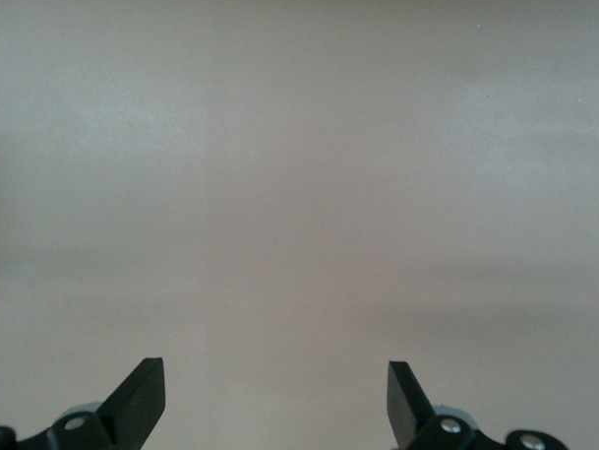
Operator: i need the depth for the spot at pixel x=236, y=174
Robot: 54.0 centimeters
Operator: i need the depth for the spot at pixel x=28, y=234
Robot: 56.1 centimeters
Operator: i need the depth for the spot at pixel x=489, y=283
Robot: 54.3 centimeters
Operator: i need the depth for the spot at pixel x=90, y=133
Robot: 54.1 centimeters
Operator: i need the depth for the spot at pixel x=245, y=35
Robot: 51.8 centimeters
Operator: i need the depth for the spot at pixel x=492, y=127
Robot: 51.8 centimeters
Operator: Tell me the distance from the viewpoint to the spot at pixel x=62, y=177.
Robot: 55.0 centimeters
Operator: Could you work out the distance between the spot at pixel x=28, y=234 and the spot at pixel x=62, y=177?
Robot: 10.2 centimeters
